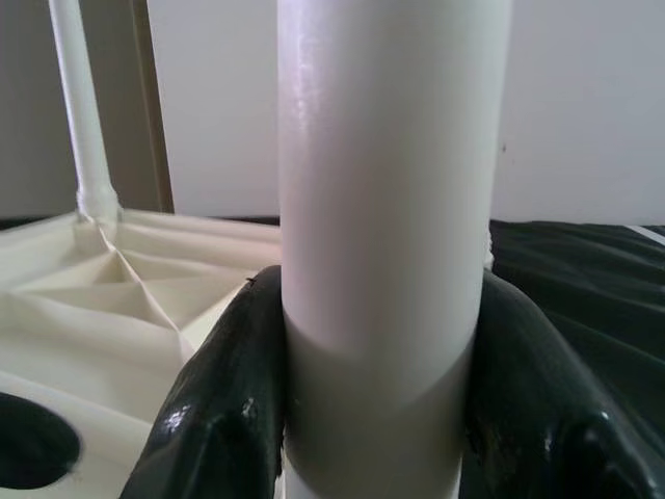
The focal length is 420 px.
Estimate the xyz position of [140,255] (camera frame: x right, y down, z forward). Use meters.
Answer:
(-0.182, 0.008, 0.399)

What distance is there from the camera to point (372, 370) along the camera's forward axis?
63mm

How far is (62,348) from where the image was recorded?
25.5 centimetres

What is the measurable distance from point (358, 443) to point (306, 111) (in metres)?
0.053

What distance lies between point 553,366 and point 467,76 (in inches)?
1.64

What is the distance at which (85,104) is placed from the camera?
48.0cm

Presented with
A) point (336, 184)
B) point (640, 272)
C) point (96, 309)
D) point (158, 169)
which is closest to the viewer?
point (336, 184)

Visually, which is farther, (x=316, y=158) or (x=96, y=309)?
(x=96, y=309)

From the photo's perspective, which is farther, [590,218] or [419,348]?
[590,218]

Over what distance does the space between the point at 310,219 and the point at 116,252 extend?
0.390 metres

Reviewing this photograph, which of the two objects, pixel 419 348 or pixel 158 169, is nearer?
pixel 419 348

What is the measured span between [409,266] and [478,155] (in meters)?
0.019

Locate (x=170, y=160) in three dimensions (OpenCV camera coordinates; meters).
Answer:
(-0.245, -0.131, 0.636)

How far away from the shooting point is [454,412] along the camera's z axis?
0.070m

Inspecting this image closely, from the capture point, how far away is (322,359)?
6.5 cm

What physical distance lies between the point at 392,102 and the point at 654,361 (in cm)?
35.1

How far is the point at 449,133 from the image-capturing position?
58 millimetres

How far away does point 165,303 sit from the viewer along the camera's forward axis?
309mm

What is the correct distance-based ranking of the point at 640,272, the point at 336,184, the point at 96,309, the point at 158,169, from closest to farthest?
the point at 336,184 < the point at 96,309 < the point at 640,272 < the point at 158,169

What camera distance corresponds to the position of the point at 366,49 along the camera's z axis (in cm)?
5.5

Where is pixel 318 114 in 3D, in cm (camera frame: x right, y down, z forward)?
(-0.2, -1.9, 6.0)

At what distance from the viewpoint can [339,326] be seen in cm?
6.3
